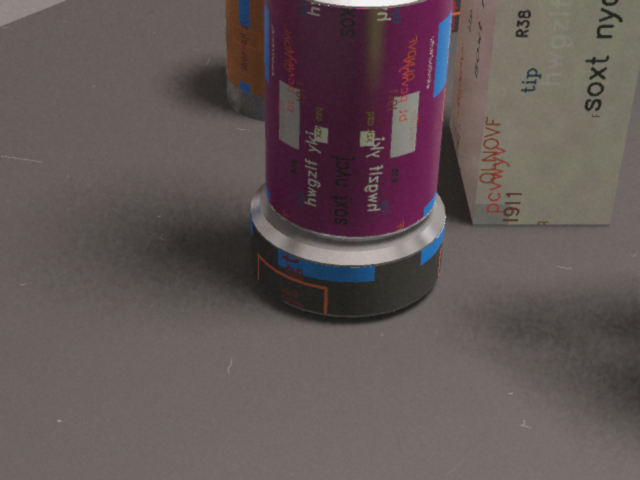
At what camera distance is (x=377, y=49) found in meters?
0.450

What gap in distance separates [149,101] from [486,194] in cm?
21.0

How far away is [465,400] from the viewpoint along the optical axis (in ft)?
1.563

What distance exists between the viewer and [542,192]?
22.38 inches

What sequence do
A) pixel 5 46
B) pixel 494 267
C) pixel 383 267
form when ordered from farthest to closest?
pixel 5 46 > pixel 494 267 > pixel 383 267

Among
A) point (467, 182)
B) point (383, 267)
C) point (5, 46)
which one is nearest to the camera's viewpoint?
point (383, 267)

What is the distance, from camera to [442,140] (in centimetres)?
64.5

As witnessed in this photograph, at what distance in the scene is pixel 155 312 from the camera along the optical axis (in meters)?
0.518

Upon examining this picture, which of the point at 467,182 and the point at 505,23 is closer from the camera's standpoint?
the point at 505,23

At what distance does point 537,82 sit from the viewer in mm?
536

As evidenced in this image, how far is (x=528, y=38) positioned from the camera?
524mm

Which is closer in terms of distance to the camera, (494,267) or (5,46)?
(494,267)

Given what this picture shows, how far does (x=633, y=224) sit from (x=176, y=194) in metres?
0.221

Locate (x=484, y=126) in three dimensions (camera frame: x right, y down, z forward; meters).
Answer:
(0.074, -0.051, 0.548)

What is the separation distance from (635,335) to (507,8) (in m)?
0.148

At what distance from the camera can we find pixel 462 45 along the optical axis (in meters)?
0.611

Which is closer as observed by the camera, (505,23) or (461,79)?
(505,23)

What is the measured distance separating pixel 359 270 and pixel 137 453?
4.62 inches

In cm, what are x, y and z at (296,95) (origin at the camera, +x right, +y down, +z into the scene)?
(-0.9, -5.6, 47.0)

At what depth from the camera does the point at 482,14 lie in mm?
551

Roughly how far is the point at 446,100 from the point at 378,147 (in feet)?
0.713

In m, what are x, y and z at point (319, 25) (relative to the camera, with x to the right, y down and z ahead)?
(0.000, -0.079, 0.448)

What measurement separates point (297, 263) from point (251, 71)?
0.174m
